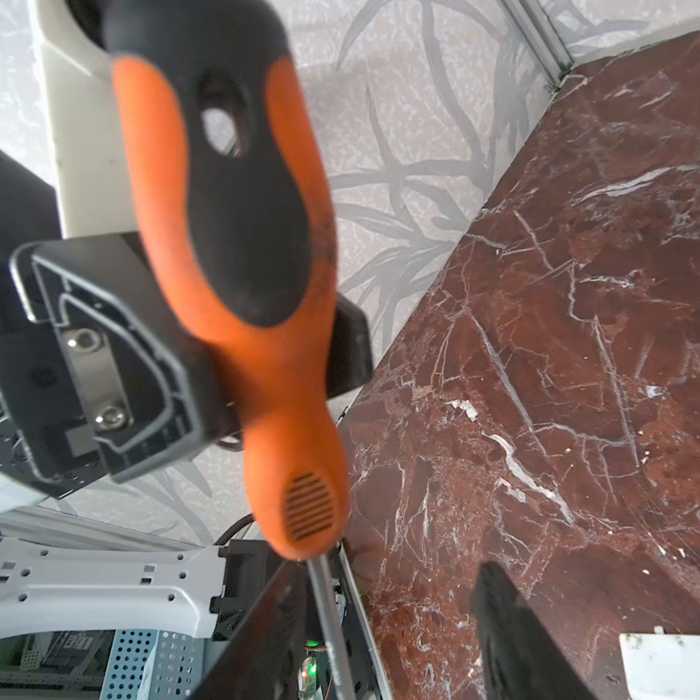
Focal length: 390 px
the screwdriver at [233, 207] camera range: 2.3 inches.
sideways alignment to the screwdriver at [233, 207]: 0.8 inches to the left.
